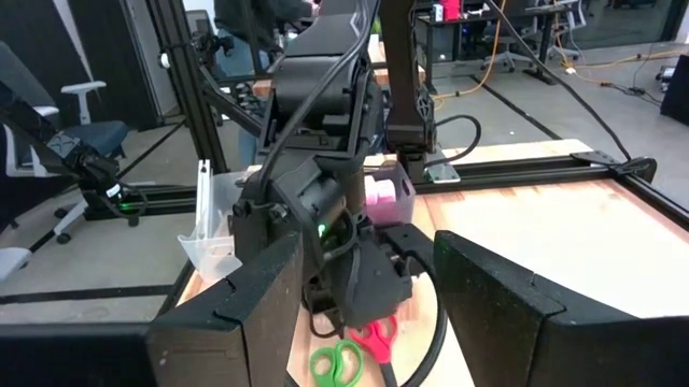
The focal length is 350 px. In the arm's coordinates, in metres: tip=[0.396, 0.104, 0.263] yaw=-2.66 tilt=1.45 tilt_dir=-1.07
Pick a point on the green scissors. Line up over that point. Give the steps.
Green scissors: pixel (326, 354)
Where the gripper would land: below the picture
Offset right in the picture ≈ -0.067 m
Offset up in the picture ≈ 0.168 m
Picture right, in the arm's axes = (cos(yaw), sin(yaw)) = (cos(-2.66), sin(-2.66)) = (-0.886, -0.463)
Picture up, in the arm's axes = (-sin(yaw), cos(yaw)) = (0.463, -0.886)
Move = offset right × picture right + offset up × picture up = -0.067 × (-0.886, -0.463) + 0.168 × (0.463, -0.886) = (0.137, -0.118) m
New position = tip + move = (0.396, 0.104) + (0.137, -0.118) = (0.533, -0.014) m
Distance to move = √(0.137² + (-0.118)²) = 0.181 m
Already lined up (within 0.02 m)? 0.181 ≥ 0.02, so no
